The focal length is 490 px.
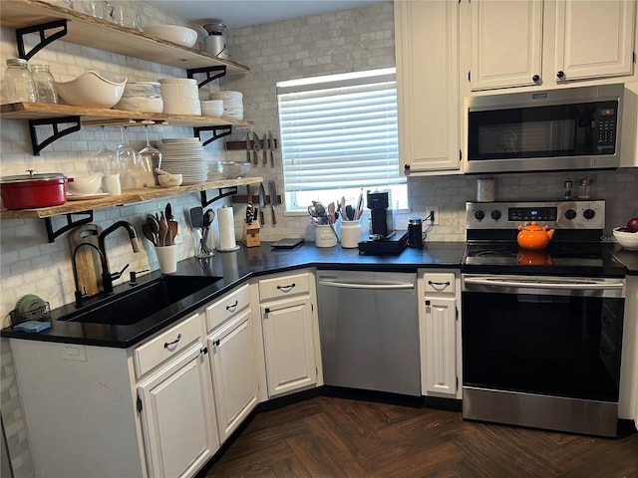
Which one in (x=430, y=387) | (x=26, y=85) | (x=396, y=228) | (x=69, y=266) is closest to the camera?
(x=26, y=85)

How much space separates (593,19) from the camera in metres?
2.53

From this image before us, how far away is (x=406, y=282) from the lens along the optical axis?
2783mm

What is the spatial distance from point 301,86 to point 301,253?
47.7 inches

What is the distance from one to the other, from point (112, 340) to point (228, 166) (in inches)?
65.7

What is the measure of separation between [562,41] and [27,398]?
3.11 m

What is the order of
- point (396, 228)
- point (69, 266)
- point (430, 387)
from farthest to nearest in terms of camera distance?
1. point (396, 228)
2. point (430, 387)
3. point (69, 266)

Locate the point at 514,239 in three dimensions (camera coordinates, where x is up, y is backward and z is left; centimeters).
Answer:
(0, -307, -123)

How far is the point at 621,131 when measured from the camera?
8.47ft

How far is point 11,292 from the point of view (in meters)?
2.08

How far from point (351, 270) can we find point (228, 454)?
1207 millimetres

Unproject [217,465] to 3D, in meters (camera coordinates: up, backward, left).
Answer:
(-1.17, -2.52, 0.52)

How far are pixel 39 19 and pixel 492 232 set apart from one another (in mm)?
2652

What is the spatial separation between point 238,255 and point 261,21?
5.36 feet

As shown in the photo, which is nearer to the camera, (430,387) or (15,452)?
(15,452)

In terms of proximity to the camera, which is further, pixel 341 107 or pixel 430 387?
pixel 341 107

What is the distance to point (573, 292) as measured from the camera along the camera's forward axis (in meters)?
2.46

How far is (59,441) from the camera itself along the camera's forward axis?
6.77 ft

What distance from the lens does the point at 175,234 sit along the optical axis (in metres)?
2.90

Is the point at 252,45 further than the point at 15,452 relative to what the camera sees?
Yes

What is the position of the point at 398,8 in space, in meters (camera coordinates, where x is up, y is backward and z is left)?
(1.36, -2.89, -0.47)

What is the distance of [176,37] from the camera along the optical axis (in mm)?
2682

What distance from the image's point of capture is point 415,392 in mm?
2896
